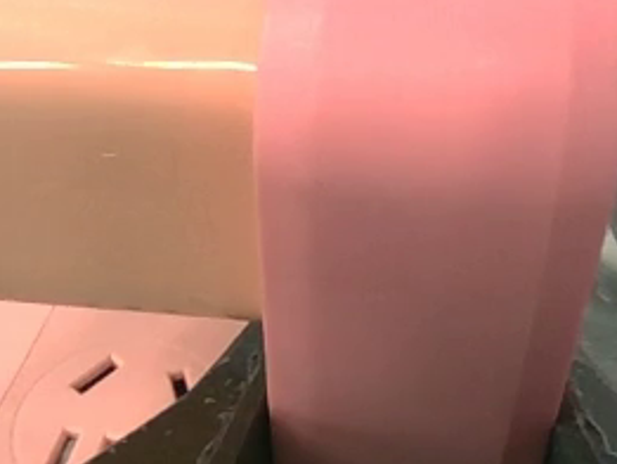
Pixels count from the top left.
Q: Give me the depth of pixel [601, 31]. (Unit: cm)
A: About 8.1cm.
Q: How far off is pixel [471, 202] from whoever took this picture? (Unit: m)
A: Pixel [471, 202] sits about 0.084m away.
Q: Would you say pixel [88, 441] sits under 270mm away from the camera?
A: Yes
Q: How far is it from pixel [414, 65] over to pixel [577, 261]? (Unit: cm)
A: approx 2.3cm
